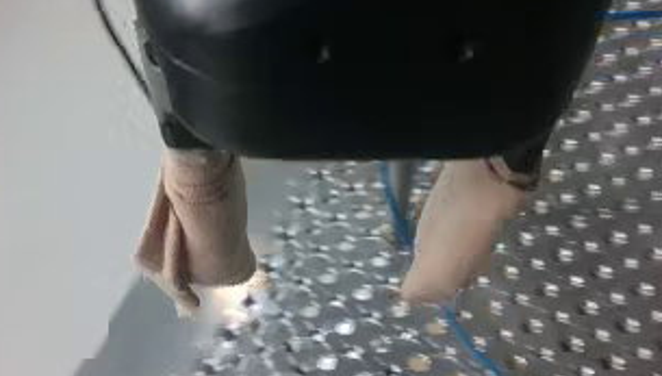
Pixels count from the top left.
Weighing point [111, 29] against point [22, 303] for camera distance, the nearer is point [22, 303].
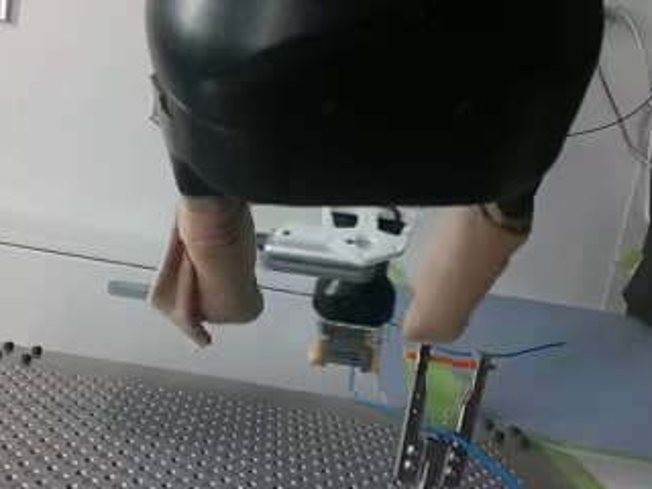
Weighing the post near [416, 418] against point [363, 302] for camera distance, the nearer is the post near [416, 418].
